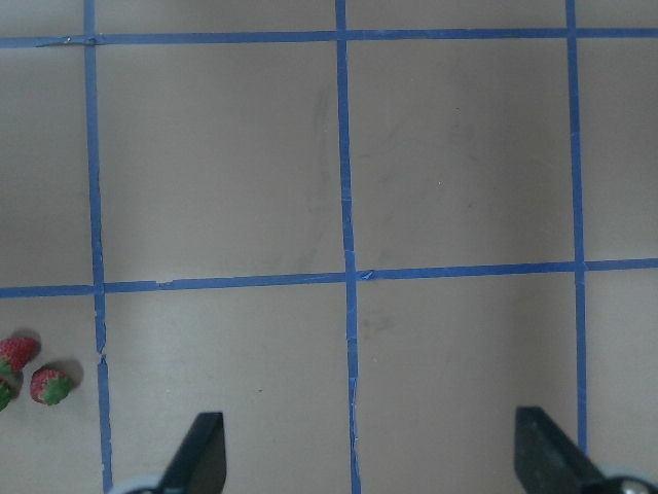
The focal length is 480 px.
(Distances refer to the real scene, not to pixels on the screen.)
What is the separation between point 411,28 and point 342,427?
0.400 metres

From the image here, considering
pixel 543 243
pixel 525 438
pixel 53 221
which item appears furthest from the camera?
pixel 543 243

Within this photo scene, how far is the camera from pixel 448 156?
0.474 m

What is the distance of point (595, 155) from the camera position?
482 millimetres

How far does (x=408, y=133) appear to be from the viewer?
47.1 centimetres

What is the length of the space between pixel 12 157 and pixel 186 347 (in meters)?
0.242

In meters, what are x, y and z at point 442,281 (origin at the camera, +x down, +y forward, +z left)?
(0.033, 0.477, -0.112)

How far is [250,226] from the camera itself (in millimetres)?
464

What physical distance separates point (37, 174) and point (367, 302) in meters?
0.338

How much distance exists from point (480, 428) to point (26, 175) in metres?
0.507

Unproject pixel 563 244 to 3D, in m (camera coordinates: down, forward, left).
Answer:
(-0.004, 0.483, -0.236)

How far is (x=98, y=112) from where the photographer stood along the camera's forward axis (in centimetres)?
45.2

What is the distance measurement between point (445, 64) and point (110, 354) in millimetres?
432

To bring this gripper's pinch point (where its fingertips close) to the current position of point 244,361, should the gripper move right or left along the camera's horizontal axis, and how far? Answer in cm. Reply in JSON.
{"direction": "left", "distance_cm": 9.6}

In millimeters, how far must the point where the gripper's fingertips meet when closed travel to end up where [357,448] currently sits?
345

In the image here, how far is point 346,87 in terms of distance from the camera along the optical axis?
466 mm

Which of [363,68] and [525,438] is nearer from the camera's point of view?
[525,438]

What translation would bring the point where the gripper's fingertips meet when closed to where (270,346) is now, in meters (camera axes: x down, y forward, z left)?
(0.038, 0.307, 0.070)

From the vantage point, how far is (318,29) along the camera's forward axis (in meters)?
0.463

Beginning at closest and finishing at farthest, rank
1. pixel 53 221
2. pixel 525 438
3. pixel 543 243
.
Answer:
pixel 525 438 < pixel 53 221 < pixel 543 243

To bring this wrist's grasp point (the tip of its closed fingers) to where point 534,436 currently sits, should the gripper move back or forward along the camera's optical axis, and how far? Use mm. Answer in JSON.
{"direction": "back", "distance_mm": 29}

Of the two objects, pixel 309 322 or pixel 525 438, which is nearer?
pixel 525 438

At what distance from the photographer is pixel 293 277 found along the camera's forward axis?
468 mm

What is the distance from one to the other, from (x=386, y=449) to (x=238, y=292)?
0.215 meters

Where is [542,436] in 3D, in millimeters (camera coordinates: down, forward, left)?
(50, 126, -56)

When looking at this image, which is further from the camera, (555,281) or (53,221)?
(555,281)

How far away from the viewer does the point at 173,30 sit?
1.492 ft
